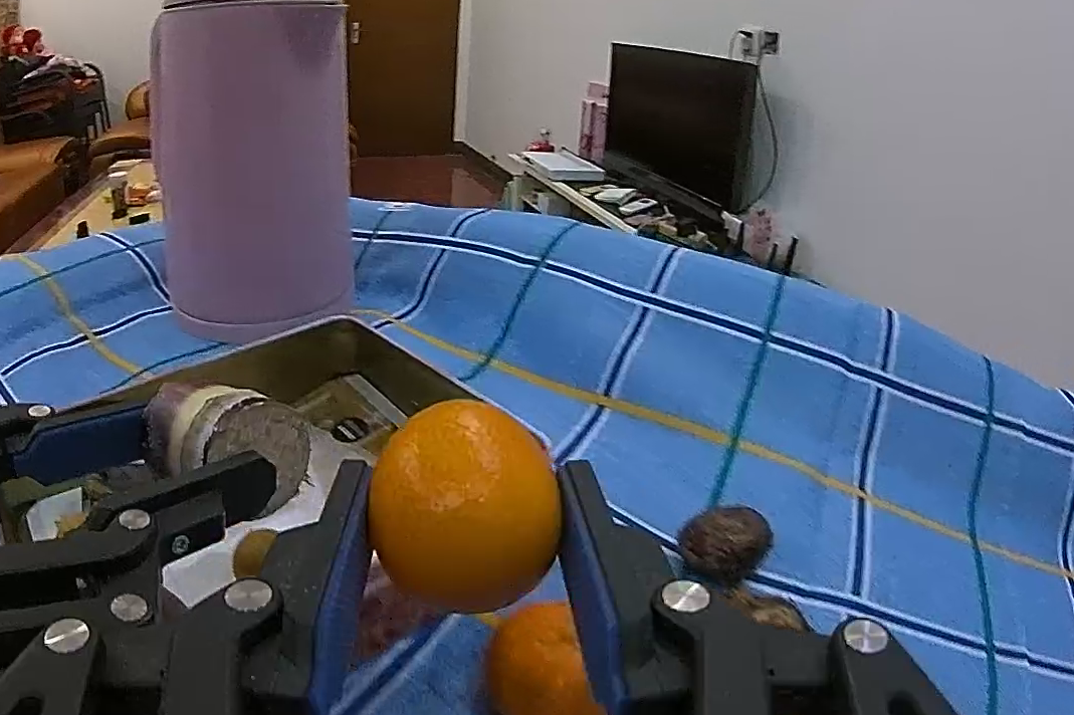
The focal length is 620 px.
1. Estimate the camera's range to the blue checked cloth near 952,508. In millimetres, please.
246 mm.
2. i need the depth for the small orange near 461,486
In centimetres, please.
10.1 cm.
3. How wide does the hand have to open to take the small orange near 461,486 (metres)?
0.034 m.
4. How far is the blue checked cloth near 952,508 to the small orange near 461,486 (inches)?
12.3 in.
